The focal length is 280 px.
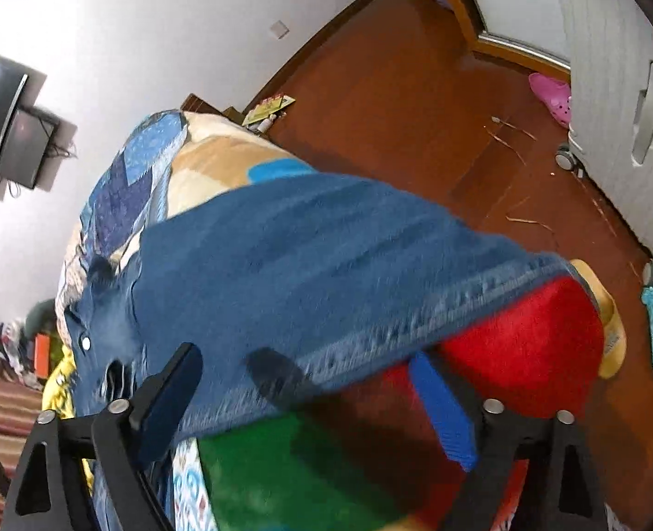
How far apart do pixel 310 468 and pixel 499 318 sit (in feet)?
0.324

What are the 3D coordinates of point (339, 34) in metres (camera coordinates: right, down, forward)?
(0.110, -1.319, 1.235)

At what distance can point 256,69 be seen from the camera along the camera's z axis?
1.275 m

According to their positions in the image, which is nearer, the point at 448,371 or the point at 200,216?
the point at 448,371

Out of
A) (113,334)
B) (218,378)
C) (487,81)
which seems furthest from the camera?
(487,81)

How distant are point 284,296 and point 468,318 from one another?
0.089 metres

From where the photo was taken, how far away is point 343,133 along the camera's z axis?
95.2 cm

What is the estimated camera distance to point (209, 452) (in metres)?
0.124

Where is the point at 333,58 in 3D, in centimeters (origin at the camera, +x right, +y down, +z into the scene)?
(6.1, -104.8, 117.0)

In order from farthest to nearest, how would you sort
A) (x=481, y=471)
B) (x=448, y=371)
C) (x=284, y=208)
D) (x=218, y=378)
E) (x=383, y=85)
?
(x=383, y=85)
(x=284, y=208)
(x=218, y=378)
(x=448, y=371)
(x=481, y=471)

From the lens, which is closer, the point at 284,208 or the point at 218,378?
the point at 218,378

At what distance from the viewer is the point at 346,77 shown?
1.058 metres

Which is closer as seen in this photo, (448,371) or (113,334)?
(448,371)

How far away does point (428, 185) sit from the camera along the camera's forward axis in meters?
0.708

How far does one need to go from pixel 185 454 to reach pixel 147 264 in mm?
166

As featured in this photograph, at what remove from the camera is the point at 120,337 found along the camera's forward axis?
252 millimetres

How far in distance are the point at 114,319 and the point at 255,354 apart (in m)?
0.282

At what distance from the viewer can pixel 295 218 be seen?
180mm

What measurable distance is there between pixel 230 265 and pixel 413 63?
111.8 centimetres

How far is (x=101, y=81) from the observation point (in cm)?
83.6

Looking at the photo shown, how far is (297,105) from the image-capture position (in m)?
1.186

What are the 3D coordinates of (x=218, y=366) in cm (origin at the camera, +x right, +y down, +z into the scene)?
(-5.8, 5.5, 13.9)

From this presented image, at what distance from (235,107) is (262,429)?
165.4cm
